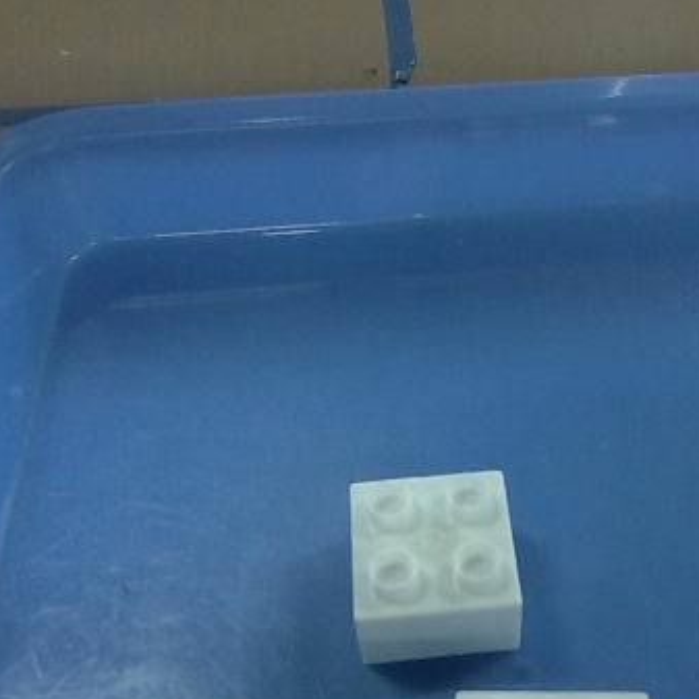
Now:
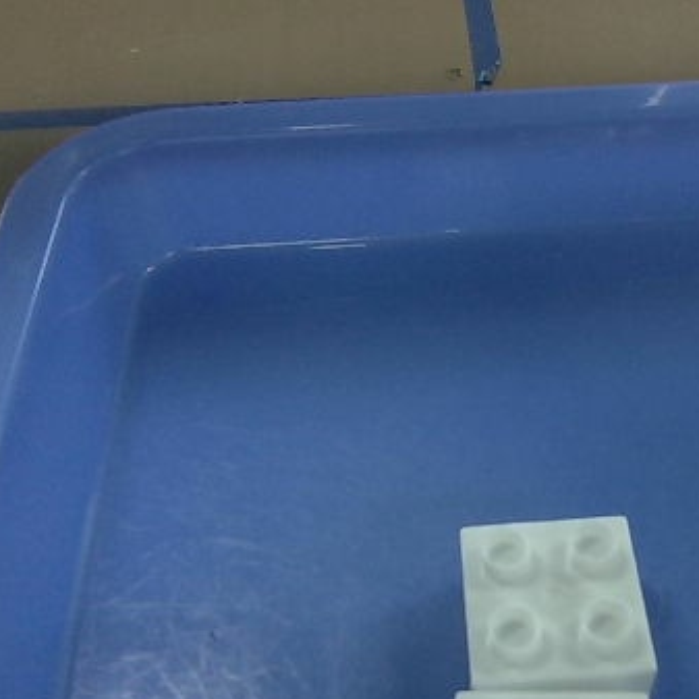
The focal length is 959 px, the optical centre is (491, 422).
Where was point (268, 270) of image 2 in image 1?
[187, 258]
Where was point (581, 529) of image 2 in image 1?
[459, 483]
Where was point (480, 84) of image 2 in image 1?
[395, 82]
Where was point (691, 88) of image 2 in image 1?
[581, 84]
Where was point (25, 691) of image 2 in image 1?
out of view
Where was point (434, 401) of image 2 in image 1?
[339, 375]
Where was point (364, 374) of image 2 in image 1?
[274, 352]
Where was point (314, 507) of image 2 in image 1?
[223, 473]
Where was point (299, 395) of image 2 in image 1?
[213, 372]
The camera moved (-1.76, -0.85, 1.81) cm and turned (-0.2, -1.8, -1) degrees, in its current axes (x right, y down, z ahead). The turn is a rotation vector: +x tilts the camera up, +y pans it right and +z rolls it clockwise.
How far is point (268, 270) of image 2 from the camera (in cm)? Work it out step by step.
Same point in image 1: (187, 258)
Lens distortion: small
Corrected for the turn = (187, 258) rotated by (0.2, 1.8, 1) degrees = (223, 251)
Disparity in x = 223 - 268 = -45 px
Pixels from centre = 223 - 491 = -268 px
Depth = (focal length * move right - pixels from centre * move ahead) / disparity = (959 * (-1.76) - (-268) * 1.81) / (-45) = (-1687.84 - (-485.08)) / (-45) = -1202.76 / (-45) = 26.7 cm
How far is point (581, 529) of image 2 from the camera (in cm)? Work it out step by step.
Same point in image 1: (459, 483)
Lens distortion: small
Corrected for the turn = (459, 483) rotated by (0.2, 1.8, 1) degrees = (488, 479)
Disparity in x = 488 - 581 = -93 px
Pixels from centre = 488 - 491 = -3 px
Depth = (focal length * move right - pixels from centre * move ahead) / disparity = (959 * (-1.76) - (-3) * 1.81) / (-93) = (-1687.84 - (-5.43)) / (-93) = -1682.41 / (-93) = 18.1 cm
